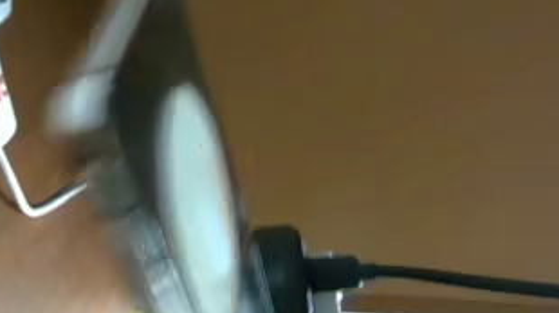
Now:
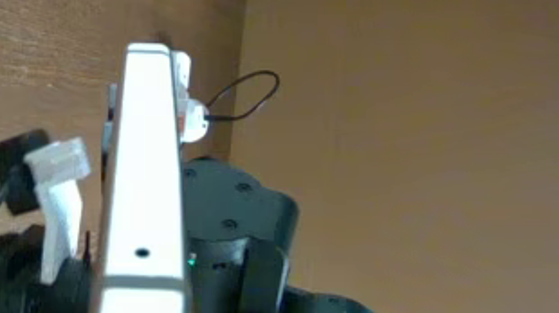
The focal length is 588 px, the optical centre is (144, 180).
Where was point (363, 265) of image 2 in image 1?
[300, 94]
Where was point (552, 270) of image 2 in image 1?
[530, 35]
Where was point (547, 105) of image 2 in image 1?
out of view
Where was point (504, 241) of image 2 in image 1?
[464, 16]
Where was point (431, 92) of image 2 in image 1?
out of view
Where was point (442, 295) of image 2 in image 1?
[402, 104]
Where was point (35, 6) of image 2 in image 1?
out of view
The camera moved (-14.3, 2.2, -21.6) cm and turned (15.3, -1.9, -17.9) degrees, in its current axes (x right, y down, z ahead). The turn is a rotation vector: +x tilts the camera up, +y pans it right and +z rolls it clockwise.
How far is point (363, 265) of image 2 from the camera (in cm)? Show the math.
Same point in image 1: (300, 94)
Lens distortion: small
With the camera's turn undone = (300, 94) rotated by (-15.3, 1.9, 17.9) degrees = (317, 306)
Disparity in x = 317 − 363 = -46 px
Pixels from centre = 317 − 144 = 173 px
Depth = (focal length × move right − pixels from centre × move ahead) / disparity = (588 × (-14.3) − 173 × (-21.6)) / (-46) = (-8408.4 − (-3736.8)) / (-46) = -4671.6 / (-46) = 101.6 cm
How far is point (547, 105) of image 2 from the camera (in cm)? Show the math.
Same point in image 1: out of view, so can't triangulate
Depth by eye ≈ 89.3 cm
